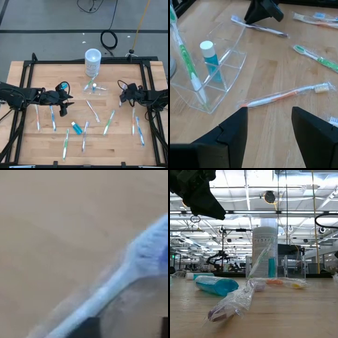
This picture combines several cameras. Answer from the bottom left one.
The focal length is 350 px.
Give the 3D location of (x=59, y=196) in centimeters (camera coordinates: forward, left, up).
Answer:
(12.2, 0.8, 1.9)

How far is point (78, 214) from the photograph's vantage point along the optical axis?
0.118 m

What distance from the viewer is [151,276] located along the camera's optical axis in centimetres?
10.4

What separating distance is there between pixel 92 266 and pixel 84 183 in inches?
1.25

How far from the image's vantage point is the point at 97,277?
107 millimetres

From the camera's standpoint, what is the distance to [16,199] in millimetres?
123

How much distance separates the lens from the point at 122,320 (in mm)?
101

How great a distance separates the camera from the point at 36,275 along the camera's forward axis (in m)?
0.109

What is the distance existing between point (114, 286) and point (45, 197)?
0.041 m

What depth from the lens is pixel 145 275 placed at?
10.4cm

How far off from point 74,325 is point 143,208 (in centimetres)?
4.5

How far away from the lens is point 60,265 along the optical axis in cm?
11.0

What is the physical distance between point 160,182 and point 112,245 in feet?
0.096

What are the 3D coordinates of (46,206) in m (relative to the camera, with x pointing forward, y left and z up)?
(0.120, 0.013, 0.016)

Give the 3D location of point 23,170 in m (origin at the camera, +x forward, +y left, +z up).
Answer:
(0.128, 0.021, 0.030)

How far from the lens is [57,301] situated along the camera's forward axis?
0.345ft

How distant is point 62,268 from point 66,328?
1.9 cm
